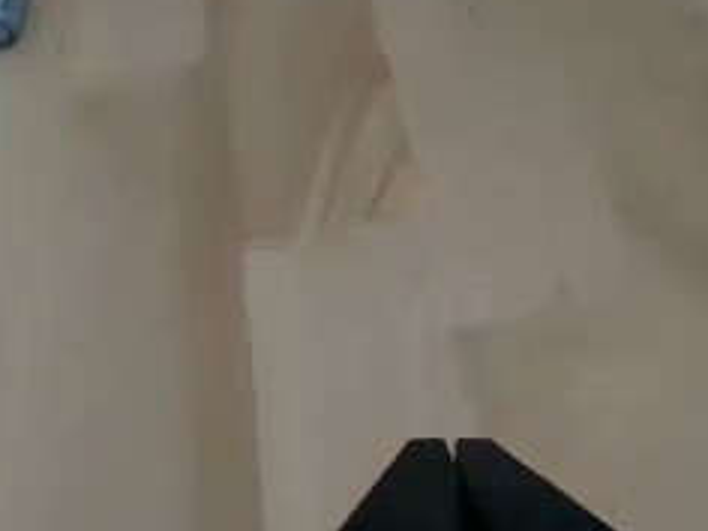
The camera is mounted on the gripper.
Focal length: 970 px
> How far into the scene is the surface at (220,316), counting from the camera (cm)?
The surface at (220,316) has a depth from the camera of 22.8 centimeters.
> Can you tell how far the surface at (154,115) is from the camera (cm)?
The surface at (154,115) lies at roughly 27.9 centimeters from the camera.
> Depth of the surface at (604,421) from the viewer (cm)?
The surface at (604,421) is at a depth of 19.9 centimeters.
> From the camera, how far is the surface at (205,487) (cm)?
Relative to the camera, the surface at (205,487) sits at a depth of 19.9 centimeters.
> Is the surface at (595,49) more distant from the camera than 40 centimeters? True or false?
false
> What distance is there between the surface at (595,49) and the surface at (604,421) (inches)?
As the crow flies, the surface at (595,49) to the surface at (604,421) is 4.8 inches.
